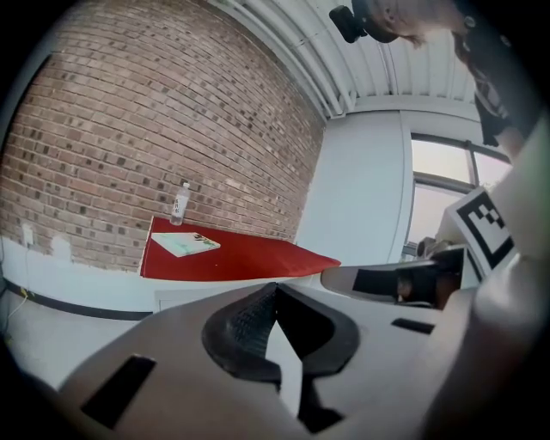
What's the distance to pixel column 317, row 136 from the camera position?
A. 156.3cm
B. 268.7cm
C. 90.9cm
A. 156.3cm
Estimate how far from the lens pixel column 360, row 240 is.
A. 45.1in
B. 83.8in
A. 45.1in
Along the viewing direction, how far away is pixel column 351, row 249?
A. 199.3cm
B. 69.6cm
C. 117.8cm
C. 117.8cm
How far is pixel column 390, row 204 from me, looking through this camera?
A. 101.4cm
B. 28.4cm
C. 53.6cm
A. 101.4cm
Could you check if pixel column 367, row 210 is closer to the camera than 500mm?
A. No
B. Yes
A. No
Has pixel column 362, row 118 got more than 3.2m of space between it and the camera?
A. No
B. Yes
A. No
